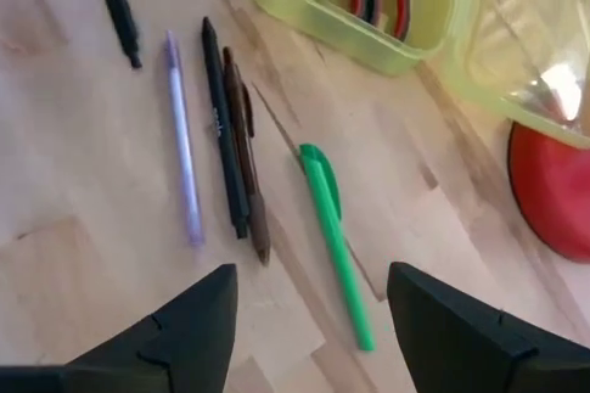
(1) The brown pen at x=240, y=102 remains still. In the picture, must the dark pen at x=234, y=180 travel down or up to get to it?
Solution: up
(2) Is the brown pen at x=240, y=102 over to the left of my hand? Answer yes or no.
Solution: yes
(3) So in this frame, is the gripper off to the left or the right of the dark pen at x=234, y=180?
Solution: right
